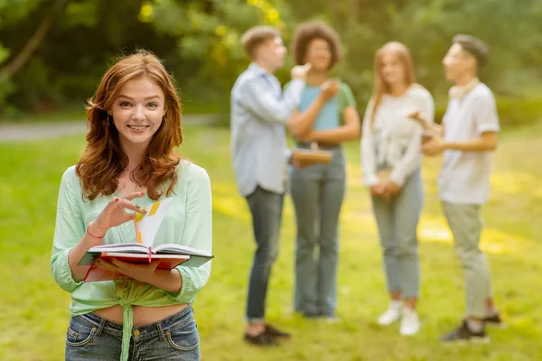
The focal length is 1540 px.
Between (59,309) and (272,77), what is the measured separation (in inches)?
123

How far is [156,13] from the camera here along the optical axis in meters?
36.9

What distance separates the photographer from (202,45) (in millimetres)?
37844

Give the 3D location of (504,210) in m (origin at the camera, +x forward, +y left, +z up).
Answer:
(22.34, -3.39, -0.44)

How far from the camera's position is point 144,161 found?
5.05 meters

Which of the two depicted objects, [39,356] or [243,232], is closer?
[39,356]

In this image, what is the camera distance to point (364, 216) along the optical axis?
71.9 feet

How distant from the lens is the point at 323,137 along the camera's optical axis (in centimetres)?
1091

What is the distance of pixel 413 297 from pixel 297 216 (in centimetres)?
103

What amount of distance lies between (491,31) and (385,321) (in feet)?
96.5

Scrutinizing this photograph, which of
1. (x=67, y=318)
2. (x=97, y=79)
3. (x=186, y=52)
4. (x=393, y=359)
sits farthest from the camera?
(x=97, y=79)

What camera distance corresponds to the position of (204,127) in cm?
3941

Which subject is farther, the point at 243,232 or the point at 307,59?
the point at 243,232

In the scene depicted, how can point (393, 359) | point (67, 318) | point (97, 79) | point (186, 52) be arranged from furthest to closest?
1. point (97, 79)
2. point (186, 52)
3. point (67, 318)
4. point (393, 359)

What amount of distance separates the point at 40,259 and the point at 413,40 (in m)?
25.9

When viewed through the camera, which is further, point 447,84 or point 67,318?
point 447,84

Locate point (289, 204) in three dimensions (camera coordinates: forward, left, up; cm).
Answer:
(2370, -29, -37)

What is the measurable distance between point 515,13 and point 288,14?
19.9 feet

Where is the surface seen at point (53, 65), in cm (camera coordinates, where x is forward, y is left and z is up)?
(4647, 657, 348)

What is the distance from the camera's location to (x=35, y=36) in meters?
39.3

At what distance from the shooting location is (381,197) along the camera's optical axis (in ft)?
36.0

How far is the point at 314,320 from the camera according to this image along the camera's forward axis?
11.3 metres

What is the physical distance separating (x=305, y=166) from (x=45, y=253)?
5.96 meters
